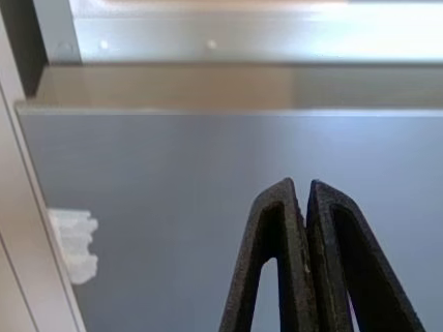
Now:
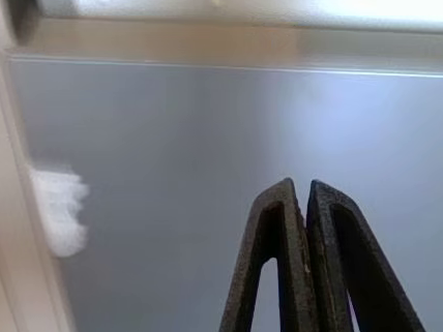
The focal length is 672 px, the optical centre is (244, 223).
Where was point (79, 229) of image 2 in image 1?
[90, 259]
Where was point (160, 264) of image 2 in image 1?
[171, 287]
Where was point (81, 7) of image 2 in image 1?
[84, 54]
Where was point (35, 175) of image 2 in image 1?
[49, 212]
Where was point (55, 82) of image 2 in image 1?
[64, 130]
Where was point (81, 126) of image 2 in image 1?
[90, 168]
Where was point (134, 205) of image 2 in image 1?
[143, 236]
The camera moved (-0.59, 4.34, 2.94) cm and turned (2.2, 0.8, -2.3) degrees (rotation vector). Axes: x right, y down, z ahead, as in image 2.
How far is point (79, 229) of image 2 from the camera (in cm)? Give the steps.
Same point in image 1: (90, 259)
Lens distortion: small
With the camera's turn undone = (90, 259) rotated by (-2.2, -0.8, 2.3) degrees = (78, 279)
Shift in y = 279 − 229 = 50 px
Pixels from centre = 279 − 223 = 56 px
Depth = (focal length × move down − pixels from centre × move ahead) / shift = (672 × 4.34 − 56 × 2.94) / 50 = (2916.48 − 164.64) / 50 = 2751.84 / 50 = 55.0 cm
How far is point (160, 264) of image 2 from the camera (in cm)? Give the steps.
Same point in image 1: (171, 287)
Lens distortion: small
With the camera's turn undone = (171, 287) rotated by (-2.2, -0.8, 2.3) degrees = (158, 310)
Shift in y = 310 − 264 = 46 px
Pixels from centre = 310 − 223 = 87 px
Depth = (focal length × move down − pixels from centre × move ahead) / shift = (672 × 4.34 − 87 × 2.94) / 46 = (2916.48 − 255.78) / 46 = 2660.7 / 46 = 57.8 cm
